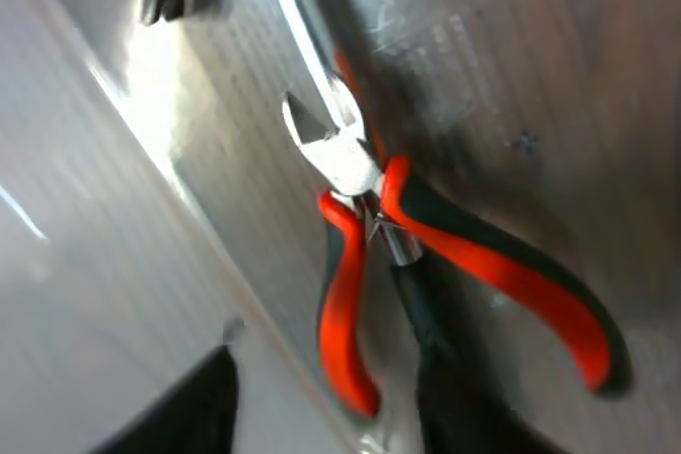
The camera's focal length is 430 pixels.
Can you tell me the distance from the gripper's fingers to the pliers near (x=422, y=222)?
approx. 0.044 m

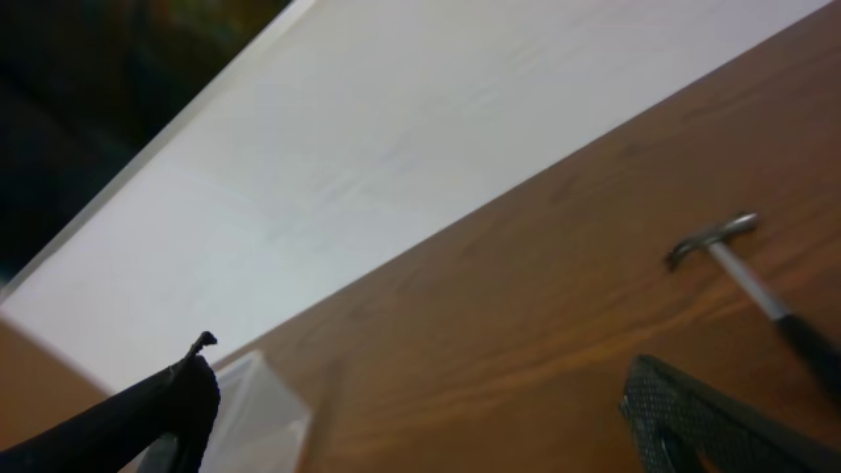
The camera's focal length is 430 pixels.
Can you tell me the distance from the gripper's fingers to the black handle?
approx. 0.241 m

